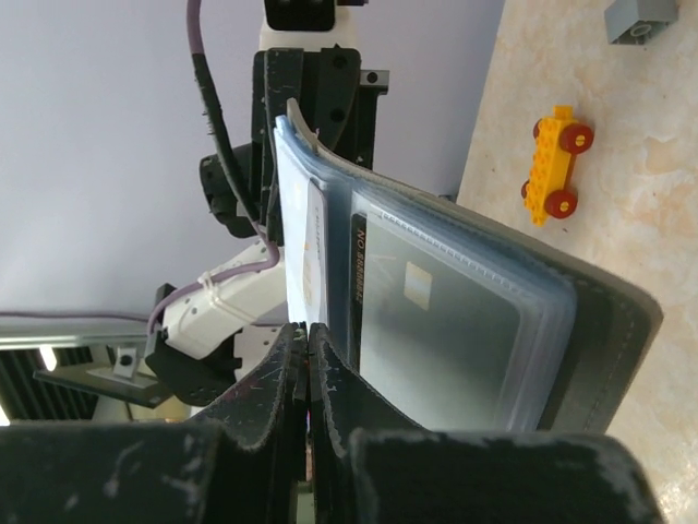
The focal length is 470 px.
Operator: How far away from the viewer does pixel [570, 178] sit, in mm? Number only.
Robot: 483
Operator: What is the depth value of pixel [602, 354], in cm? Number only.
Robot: 9.5
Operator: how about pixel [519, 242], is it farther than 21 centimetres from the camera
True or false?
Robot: false
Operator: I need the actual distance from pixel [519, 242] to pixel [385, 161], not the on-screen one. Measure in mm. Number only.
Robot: 682
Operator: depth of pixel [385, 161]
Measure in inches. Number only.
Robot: 30.2
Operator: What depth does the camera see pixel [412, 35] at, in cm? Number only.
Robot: 65.4
